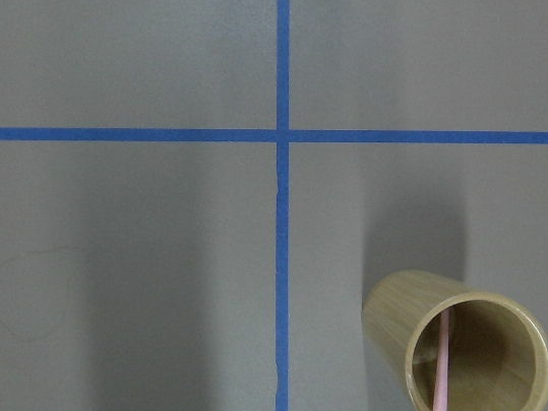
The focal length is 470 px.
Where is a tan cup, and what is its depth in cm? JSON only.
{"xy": [499, 350], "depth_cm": 29.7}
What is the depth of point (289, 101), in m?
0.373
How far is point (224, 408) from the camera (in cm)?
36.9
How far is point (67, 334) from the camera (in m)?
0.365
